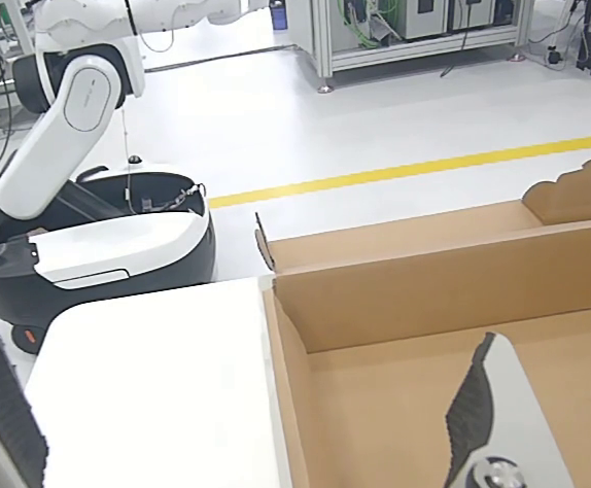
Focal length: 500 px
the surface at column 479, row 333 distance from viewpoint (meters) ... 0.387
measured depth of the surface at column 558, row 43 (meters) ... 3.102
the surface at column 143, row 208 vs the surface at column 546, row 286 closest ... surface at column 546, row 286
the surface at column 74, row 97 depth from viewpoint (meters) ... 1.188
distance the surface at column 546, row 286 to the surface at column 413, row 436 (meters) ... 0.160
camera-to-surface at column 350, row 80 distance (meters) ... 3.117
viewer distance to the surface at column 413, row 436 (meters) ... 0.308
point-to-point distance the surface at column 558, row 43–the surface at column 143, row 208 (meters) ... 2.686
